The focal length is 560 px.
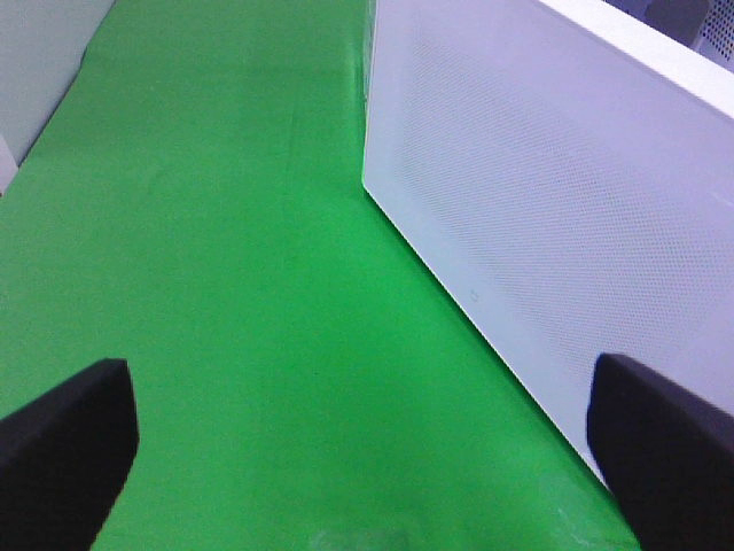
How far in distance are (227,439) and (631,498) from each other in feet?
1.05

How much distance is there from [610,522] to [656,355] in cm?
13.6

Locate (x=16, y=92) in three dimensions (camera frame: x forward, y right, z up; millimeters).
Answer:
(559, -341, 155)

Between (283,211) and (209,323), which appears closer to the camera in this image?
(209,323)

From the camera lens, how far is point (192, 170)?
56.9 cm

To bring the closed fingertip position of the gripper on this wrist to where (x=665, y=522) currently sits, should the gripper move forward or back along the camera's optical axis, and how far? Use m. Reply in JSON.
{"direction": "back", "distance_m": 0.024}

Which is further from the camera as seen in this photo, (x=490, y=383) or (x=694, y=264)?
(x=490, y=383)

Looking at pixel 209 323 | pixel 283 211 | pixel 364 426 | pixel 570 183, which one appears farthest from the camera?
pixel 283 211

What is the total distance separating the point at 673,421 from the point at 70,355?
1.395 feet

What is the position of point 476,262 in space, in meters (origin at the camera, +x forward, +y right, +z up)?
(0.414, 0.082, -0.009)

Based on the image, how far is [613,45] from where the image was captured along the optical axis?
0.25 metres

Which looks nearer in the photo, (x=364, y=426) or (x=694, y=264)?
(x=694, y=264)

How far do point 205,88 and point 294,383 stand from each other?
0.41 metres

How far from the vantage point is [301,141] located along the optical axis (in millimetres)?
609

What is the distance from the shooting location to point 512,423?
401 millimetres

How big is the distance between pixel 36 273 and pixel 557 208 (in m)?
0.41

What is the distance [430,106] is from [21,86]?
1.393 ft

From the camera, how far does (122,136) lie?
60.0 cm

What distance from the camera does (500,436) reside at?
393 millimetres

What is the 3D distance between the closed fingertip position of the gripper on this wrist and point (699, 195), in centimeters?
19.3

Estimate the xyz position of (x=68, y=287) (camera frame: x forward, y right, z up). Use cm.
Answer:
(46.2, -24.0, -3.0)

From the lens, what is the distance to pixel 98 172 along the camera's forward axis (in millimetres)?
559

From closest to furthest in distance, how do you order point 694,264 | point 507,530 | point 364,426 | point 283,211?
point 694,264, point 507,530, point 364,426, point 283,211

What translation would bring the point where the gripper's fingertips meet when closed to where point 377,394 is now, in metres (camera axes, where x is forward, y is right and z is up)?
(0.290, 0.010, -0.072)

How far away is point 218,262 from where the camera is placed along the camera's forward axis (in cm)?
48.8

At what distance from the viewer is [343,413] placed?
399 mm

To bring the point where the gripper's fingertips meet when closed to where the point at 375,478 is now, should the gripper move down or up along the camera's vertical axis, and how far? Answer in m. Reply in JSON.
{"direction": "down", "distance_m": 0.116}
